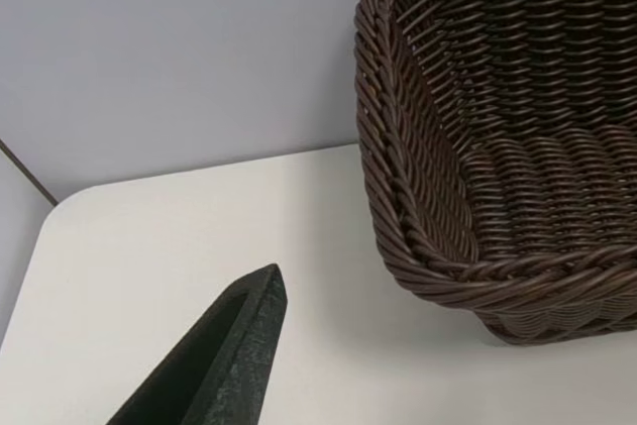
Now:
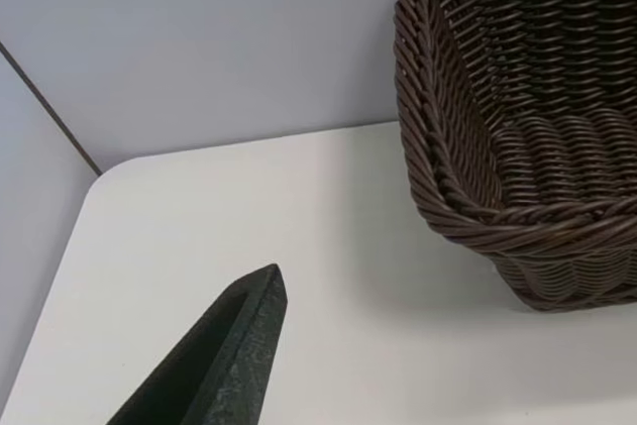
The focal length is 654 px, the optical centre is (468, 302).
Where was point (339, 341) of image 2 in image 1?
[310, 381]
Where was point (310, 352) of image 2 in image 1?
[280, 394]
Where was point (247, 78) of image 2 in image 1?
[205, 103]
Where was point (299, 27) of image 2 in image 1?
[257, 52]
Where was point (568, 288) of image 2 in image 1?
[542, 326]
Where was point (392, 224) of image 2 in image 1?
[360, 254]
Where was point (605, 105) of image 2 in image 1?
[574, 125]
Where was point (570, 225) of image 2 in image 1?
[543, 280]
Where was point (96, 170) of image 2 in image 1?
[51, 199]
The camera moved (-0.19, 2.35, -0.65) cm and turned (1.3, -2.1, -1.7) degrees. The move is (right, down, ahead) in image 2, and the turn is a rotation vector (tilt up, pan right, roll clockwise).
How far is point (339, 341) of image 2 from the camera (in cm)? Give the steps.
Match in image 1: (310, 381)
Lens distortion: small
With the camera's turn undone = (310, 381) rotated by (-1.3, 2.1, 1.7) degrees = (332, 391)
Disparity in y = 391 - 341 = 50 px
Pixels from centre = 391 - 302 = 89 px
Depth = (focal length × move down - pixels from centre × move ahead) / disparity = (654 × 2.35 - 89 × (-0.65)) / 50 = (1536.9 - (-57.85)) / 50 = 1594.75 / 50 = 31.9 cm
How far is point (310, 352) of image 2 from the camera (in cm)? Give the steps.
Match in image 1: (280, 394)
Lens distortion: small
With the camera's turn undone = (280, 394) rotated by (-1.3, 2.1, 1.7) degrees = (302, 403)
Disparity in y = 403 - 352 = 51 px
Pixels from centre = 403 - 302 = 101 px
Depth = (focal length × move down - pixels from centre × move ahead) / disparity = (654 × 2.35 - 101 × (-0.65)) / 51 = (1536.9 - (-65.65)) / 51 = 1602.55 / 51 = 31.4 cm
